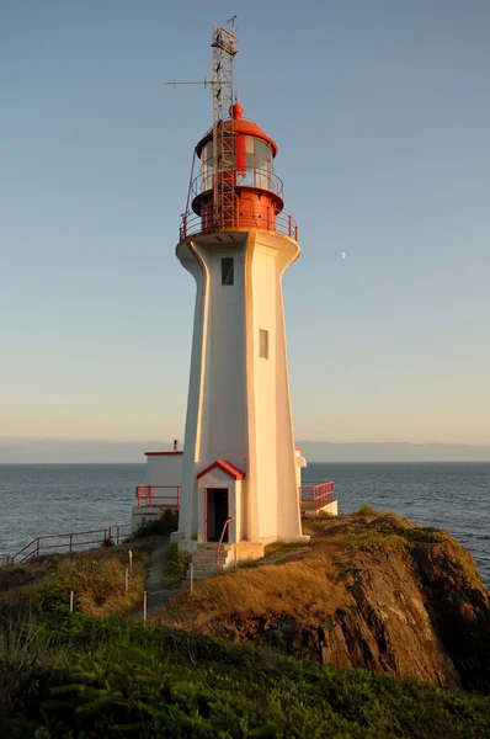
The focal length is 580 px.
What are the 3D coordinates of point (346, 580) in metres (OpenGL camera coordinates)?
(2.58, -5.37, -14.80)

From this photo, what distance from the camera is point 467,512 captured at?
5766 centimetres

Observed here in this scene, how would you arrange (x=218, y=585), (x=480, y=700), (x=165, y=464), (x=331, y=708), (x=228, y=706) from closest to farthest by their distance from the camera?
(x=228, y=706)
(x=331, y=708)
(x=480, y=700)
(x=218, y=585)
(x=165, y=464)

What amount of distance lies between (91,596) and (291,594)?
15.4ft

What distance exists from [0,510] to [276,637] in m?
59.9

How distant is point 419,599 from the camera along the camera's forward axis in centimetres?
1662

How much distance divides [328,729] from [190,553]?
13.1 metres

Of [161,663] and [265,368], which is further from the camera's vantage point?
[265,368]

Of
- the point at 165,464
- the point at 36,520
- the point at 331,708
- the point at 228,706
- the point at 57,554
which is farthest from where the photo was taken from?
the point at 36,520

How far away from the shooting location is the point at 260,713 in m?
5.16

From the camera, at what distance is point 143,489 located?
27.2 metres

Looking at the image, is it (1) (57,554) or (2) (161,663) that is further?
(1) (57,554)

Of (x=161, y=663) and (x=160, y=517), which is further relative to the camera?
(x=160, y=517)

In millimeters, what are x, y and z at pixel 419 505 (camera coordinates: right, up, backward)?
(19703, -15386, -65812)

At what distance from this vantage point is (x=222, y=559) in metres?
17.3

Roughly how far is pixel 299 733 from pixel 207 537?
1422cm

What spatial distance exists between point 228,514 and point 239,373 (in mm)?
4517

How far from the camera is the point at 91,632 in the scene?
8.07 m

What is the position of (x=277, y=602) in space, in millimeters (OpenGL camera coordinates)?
(723, -5171, -12898)

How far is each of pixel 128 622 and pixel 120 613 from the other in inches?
149

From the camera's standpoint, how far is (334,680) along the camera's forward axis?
24.5 feet

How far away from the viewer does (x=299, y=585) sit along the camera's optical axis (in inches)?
544

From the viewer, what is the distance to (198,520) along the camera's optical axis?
18641 mm
